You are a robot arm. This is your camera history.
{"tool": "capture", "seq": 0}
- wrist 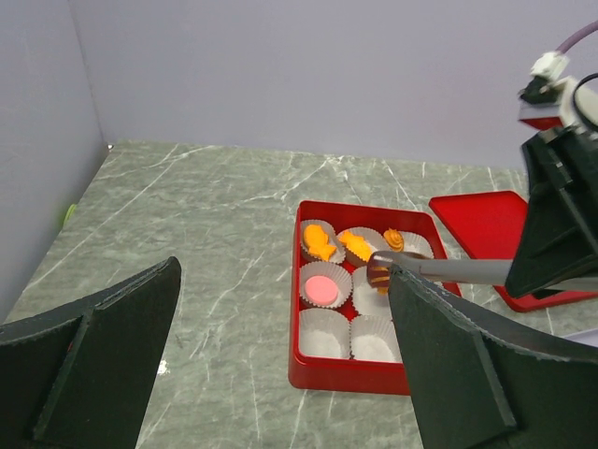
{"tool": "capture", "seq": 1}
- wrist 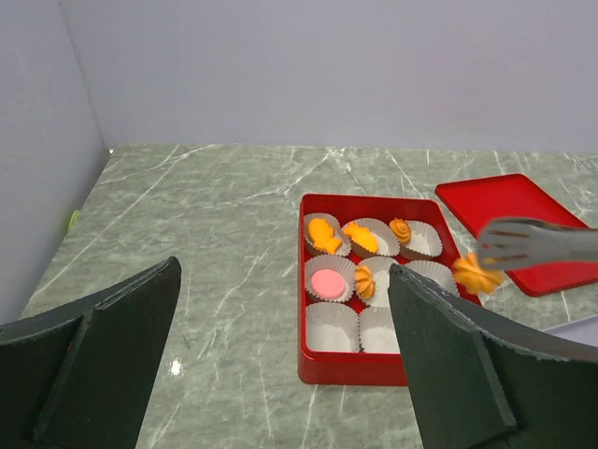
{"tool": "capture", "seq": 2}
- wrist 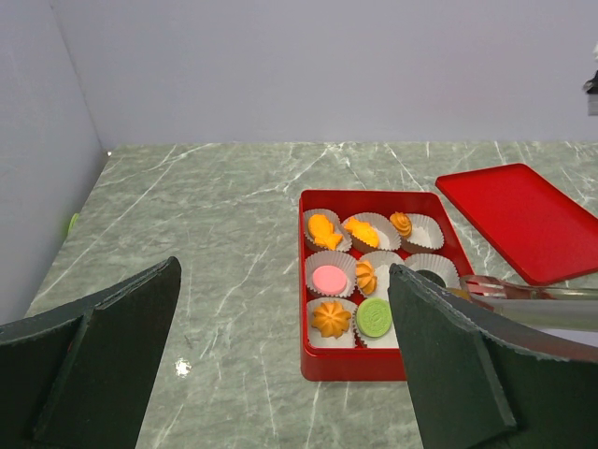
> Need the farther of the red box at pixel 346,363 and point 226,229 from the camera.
Point 226,229
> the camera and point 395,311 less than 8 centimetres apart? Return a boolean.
False
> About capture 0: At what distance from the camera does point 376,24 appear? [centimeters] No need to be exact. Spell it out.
Sixty centimetres
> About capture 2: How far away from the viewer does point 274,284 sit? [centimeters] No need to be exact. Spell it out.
Forty-seven centimetres
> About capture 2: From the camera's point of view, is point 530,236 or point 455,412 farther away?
Point 530,236
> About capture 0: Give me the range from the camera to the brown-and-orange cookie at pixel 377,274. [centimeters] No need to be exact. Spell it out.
Forty-five centimetres
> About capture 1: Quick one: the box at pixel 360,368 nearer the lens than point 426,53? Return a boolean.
True
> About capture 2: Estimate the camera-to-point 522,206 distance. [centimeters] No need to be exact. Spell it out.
Sixty-one centimetres
